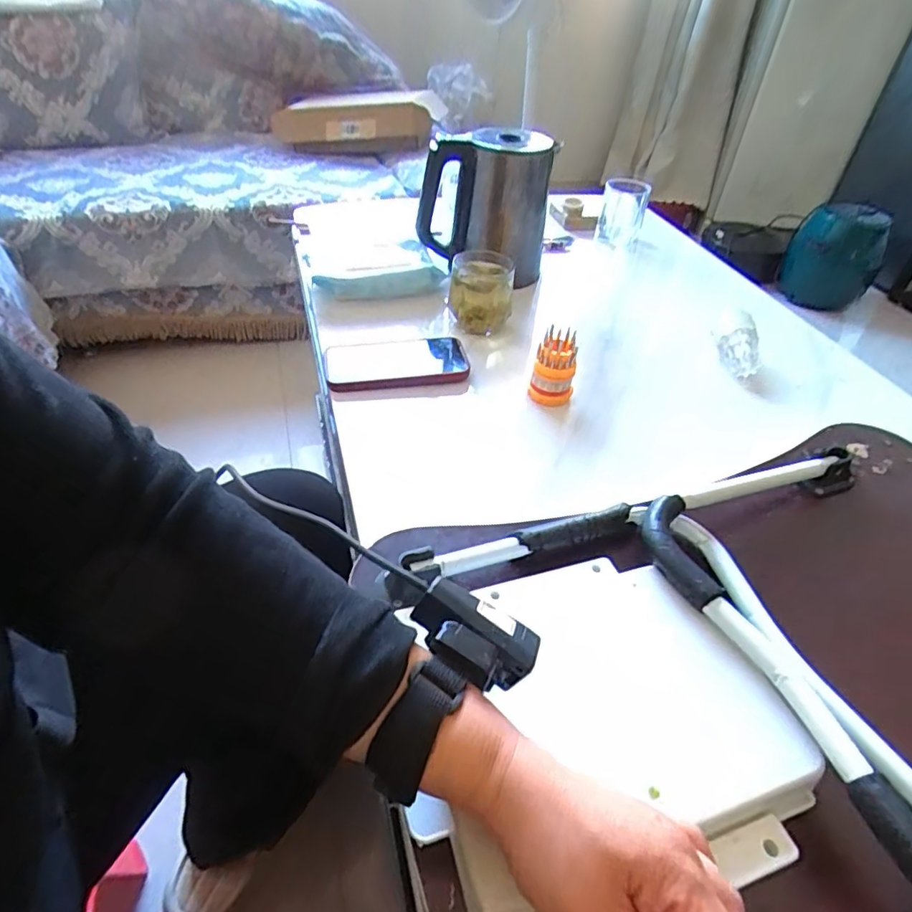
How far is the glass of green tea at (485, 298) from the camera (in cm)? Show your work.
Endpoints: (481, 250), (481, 335)
Real span ≈ 10.9 cm
Span in pixels = 335 - 250 = 85 px
Focal length ≈ 560 px
Depth = focal length * real span / span in pixels = 560 * 10.9 / 85 = 71.8 cm
